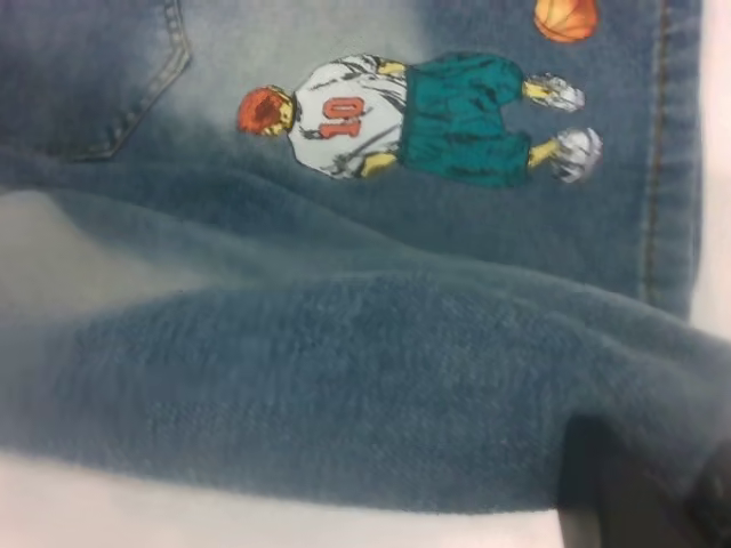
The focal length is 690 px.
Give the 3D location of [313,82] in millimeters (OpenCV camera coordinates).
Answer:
(-18, -78, 276)

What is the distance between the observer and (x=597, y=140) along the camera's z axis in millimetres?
263

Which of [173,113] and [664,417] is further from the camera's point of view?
[173,113]

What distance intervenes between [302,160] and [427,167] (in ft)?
0.158

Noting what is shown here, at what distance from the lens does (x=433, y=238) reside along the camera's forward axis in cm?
25.5

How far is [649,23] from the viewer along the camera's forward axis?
279mm

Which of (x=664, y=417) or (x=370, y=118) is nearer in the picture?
(x=664, y=417)

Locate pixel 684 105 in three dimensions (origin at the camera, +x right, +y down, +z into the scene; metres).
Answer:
(0.124, -0.067, 0.268)

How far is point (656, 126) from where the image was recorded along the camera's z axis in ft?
0.871

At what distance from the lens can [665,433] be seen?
11.8 cm

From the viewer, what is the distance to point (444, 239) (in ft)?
0.835

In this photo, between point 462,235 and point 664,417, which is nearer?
point 664,417

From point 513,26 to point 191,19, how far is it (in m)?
0.131

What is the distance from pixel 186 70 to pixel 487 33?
122 mm

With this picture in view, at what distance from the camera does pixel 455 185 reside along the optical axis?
0.261m

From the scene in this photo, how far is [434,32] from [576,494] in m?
0.226

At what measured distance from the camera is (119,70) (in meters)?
0.278

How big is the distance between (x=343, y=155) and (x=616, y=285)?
11.1cm

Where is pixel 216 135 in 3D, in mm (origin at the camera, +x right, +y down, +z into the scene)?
(-56, -56, 272)

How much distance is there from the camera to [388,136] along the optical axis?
267mm

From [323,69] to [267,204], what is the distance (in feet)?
0.205
